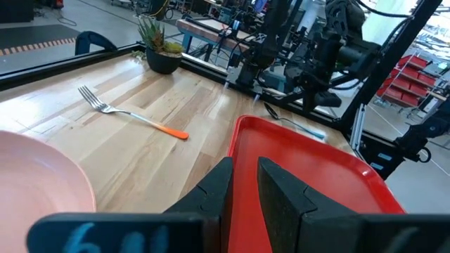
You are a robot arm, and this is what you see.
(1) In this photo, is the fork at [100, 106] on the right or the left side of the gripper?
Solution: Left
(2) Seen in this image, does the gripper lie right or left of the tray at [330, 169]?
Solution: Left
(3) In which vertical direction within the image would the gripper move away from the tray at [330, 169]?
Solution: Up
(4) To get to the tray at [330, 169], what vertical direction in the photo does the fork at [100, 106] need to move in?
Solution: Down
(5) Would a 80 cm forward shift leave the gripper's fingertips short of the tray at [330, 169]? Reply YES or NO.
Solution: NO
